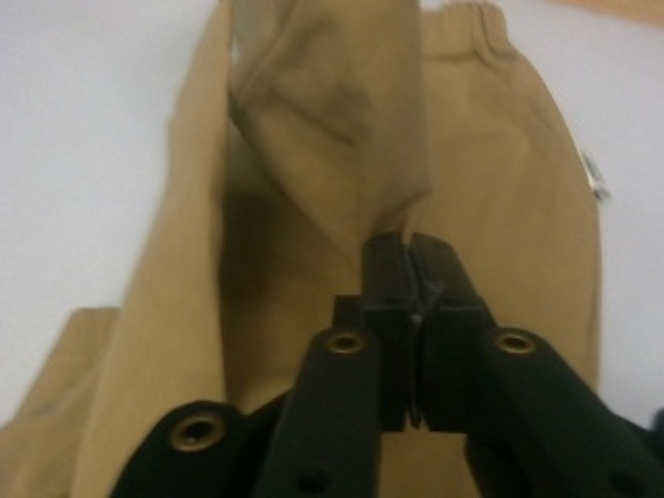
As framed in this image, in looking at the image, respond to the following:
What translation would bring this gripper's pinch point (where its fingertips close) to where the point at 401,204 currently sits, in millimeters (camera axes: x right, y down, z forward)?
(6, -22, 23)

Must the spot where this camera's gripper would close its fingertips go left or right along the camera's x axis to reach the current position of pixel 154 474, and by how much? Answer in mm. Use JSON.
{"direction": "left", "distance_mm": 36}

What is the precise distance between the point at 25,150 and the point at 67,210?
51 mm

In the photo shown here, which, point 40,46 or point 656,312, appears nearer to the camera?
point 656,312

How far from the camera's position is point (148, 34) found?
10.97 inches

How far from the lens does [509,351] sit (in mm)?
69

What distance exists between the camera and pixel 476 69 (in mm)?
223

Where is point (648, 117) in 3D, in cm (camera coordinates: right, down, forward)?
(16.0, -6.6, 21.7)

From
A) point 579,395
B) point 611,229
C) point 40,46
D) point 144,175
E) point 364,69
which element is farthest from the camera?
point 40,46

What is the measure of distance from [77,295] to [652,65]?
30.8 centimetres

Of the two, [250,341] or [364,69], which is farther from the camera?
[250,341]

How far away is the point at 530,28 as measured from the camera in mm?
263

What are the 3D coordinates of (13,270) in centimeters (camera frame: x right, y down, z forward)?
(-13.2, 0.9, 19.3)

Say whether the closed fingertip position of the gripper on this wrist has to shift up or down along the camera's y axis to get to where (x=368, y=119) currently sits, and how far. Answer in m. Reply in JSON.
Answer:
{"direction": "up", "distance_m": 0.043}

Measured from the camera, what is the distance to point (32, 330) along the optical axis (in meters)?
0.178

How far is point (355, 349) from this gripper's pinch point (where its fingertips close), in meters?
0.041

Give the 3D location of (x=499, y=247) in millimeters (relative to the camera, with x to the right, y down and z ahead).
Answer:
(66, 0, 174)

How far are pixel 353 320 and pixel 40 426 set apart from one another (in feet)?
0.383

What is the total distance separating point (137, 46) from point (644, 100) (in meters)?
0.284

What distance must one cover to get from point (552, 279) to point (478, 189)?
48 millimetres

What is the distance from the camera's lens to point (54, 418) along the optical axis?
14.5 cm

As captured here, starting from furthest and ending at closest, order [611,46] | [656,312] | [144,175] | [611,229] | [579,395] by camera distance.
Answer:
[611,46]
[144,175]
[611,229]
[656,312]
[579,395]

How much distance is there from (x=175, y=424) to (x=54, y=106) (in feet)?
0.807

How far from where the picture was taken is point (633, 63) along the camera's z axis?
0.240 m

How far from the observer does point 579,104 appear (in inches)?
8.85

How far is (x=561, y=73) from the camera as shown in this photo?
0.239 metres

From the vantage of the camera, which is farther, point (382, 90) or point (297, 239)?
point (297, 239)
